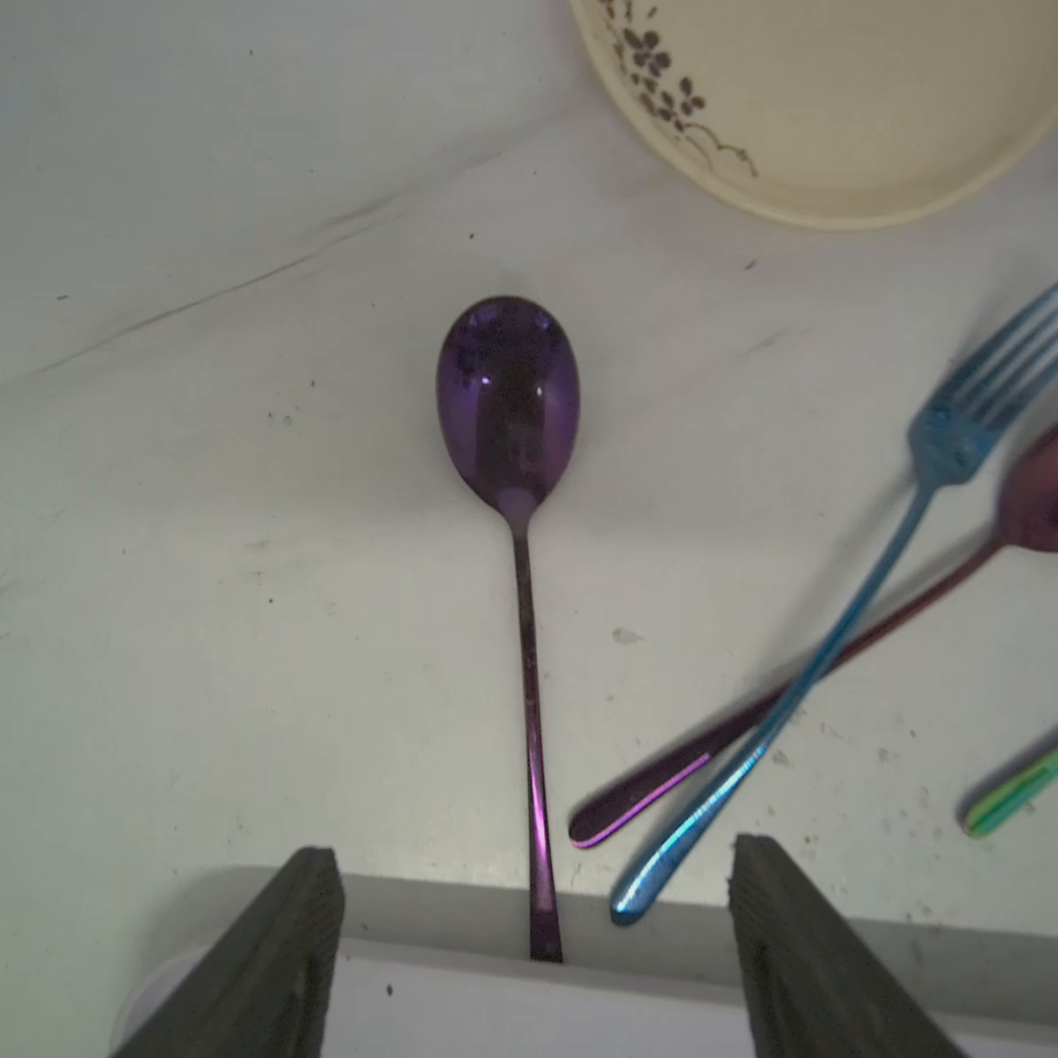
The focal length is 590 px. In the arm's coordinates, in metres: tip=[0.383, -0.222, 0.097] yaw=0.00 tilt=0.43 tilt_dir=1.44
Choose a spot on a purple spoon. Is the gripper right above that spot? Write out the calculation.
Purple spoon: pixel (510, 413)
Going straight down, the gripper lands at: (477, 694)
Error right in the picture ≈ 0.008 m
Error up in the picture ≈ 0.076 m
Picture right, in the arm's axes = (cos(yaw), sin(yaw)) = (cos(0.00), sin(0.00)) = (1.000, 0.000)
Picture up, in the arm's axes = (-sin(yaw), cos(yaw)) = (0.000, 1.000)
Move = error right × picture right + error up × picture up = 0.008 × (1.000, 0.000) + 0.076 × (0.000, 1.000) = (0.008, 0.076) m
New position = tip + move = (0.383, -0.222) + (0.008, 0.076) = (0.391, -0.146) m
Distance to move = √(0.008² + 0.076²) = 0.076 m
Lined up (within 0.02 m)? 0.076 ≥ 0.02, so no
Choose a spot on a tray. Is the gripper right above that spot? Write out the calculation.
Tray: pixel (506, 1009)
Going straight down, the gripper lands at: (477, 694)
Error right in the picture ≈ 0.008 m
Error up in the picture ≈ -0.091 m
Picture right, in the arm's axes = (cos(yaw), sin(yaw)) = (cos(0.00), sin(0.00)) = (1.000, 0.000)
Picture up, in the arm's axes = (-sin(yaw), cos(yaw)) = (0.000, 1.000)
Move = error right × picture right + error up × picture up = 0.008 × (1.000, 0.000) + (-0.091) × (0.000, 1.000) = (0.008, -0.091) m
New position = tip + move = (0.383, -0.222) + (0.008, -0.091) = (0.391, -0.313) m
Distance to move = √(0.008² + (-0.091)²) = 0.091 m
Lined up (within 0.02 m)? 0.091 ≥ 0.02, so no
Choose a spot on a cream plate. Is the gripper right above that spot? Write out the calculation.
Cream plate: pixel (845, 101)
Going straight down, the gripper lands at: (477, 694)
Error right in the picture ≈ 0.102 m
Error up in the picture ≈ 0.157 m
Picture right, in the arm's axes = (cos(yaw), sin(yaw)) = (cos(0.00), sin(0.00)) = (1.000, 0.000)
Picture up, in the arm's axes = (-sin(yaw), cos(yaw)) = (0.000, 1.000)
Move = error right × picture right + error up × picture up = 0.102 × (1.000, 0.000) + 0.157 × (0.000, 1.000) = (0.102, 0.157) m
New position = tip + move = (0.383, -0.222) + (0.102, 0.157) = (0.485, -0.065) m
Distance to move = √(0.102² + 0.157²) = 0.187 m
Lined up (within 0.02 m)? 0.187 ≥ 0.02, so no
